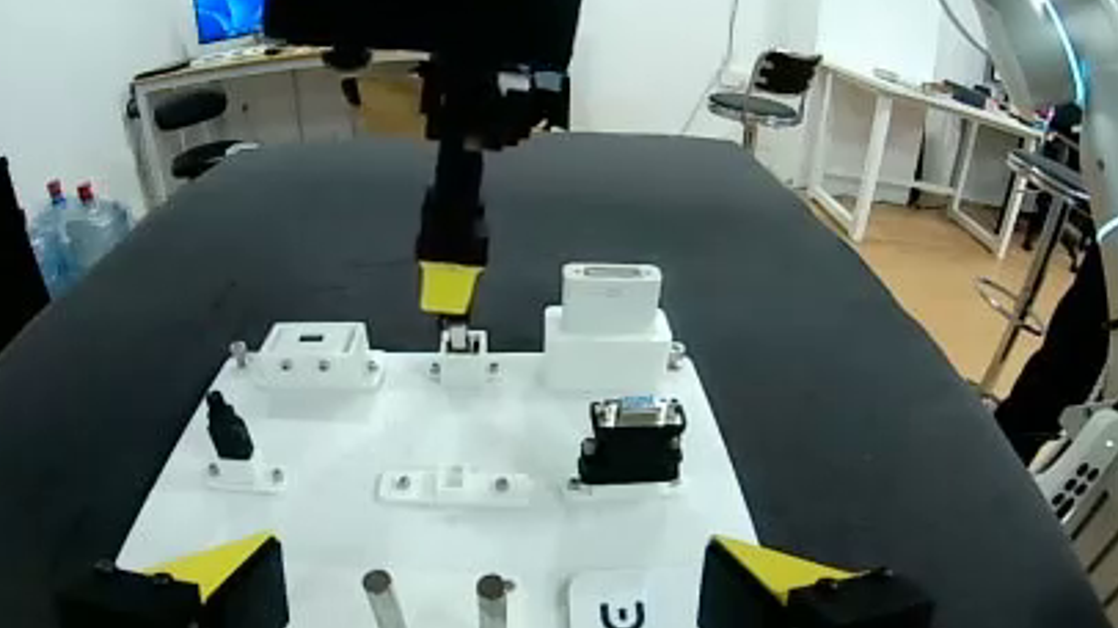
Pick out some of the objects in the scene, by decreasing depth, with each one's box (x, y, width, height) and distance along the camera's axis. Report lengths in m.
1. black stool: [154, 88, 99, 94], 1.886 m
2. black stool: [708, 50, 113, 101], 1.784 m
3. white rectangular connector: [242, 322, 141, 69], 0.273 m
4. white rectangular connector: [562, 262, 99, 74], 0.258 m

